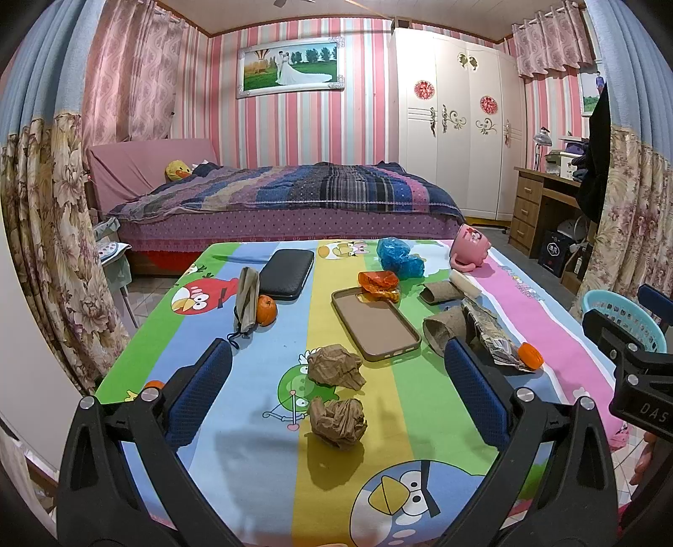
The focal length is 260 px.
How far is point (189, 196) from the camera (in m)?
1.314
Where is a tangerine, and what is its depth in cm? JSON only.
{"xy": [266, 310], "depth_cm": 33.5}
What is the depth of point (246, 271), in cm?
30.7
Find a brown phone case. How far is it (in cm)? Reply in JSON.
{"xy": [374, 322], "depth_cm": 33.9}
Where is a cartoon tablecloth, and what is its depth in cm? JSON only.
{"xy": [261, 483], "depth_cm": 14.7}
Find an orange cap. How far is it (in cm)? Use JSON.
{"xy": [531, 356], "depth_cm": 23.5}
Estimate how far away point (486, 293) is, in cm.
39.4
